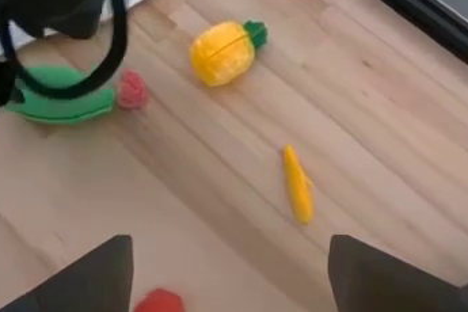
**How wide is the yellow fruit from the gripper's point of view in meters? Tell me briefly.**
Something like 0.04 m.

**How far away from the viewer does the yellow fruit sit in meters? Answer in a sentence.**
It's about 0.36 m away.

